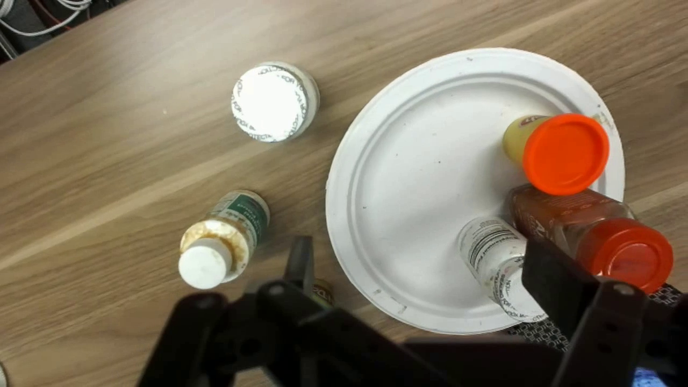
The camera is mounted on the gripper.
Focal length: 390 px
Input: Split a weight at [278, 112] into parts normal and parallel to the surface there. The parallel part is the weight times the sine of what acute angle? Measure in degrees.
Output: 1°
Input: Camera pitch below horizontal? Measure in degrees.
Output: 74°
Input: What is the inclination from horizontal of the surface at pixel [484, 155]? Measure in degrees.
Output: 1°
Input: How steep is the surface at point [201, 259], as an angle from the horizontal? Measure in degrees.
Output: 2°
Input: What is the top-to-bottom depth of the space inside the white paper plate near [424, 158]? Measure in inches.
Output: 0.8 inches
